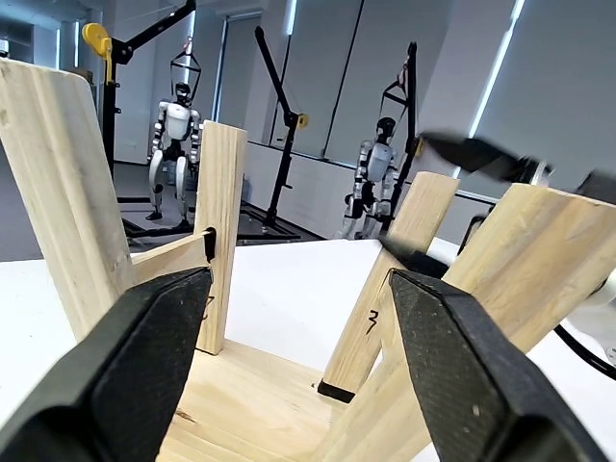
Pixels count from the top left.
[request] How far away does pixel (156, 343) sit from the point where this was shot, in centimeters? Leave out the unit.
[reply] 6.6
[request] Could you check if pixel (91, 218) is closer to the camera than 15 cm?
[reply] Yes.
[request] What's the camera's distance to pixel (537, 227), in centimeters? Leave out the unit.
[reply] 9.5
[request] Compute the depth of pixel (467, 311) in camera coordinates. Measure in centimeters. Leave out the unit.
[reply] 6.7
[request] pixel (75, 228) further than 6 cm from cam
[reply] Yes.
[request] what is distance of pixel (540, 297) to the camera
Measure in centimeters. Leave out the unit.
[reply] 10.4
